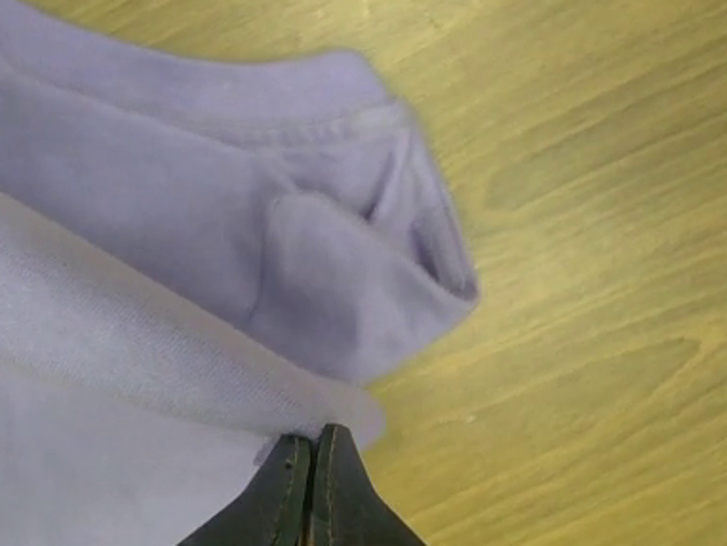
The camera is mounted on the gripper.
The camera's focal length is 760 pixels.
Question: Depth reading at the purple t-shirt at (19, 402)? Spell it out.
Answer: Nine inches

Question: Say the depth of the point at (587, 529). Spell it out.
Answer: Ten inches

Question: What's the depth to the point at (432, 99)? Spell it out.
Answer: Nine inches

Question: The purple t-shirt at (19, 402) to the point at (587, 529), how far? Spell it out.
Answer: Eight inches

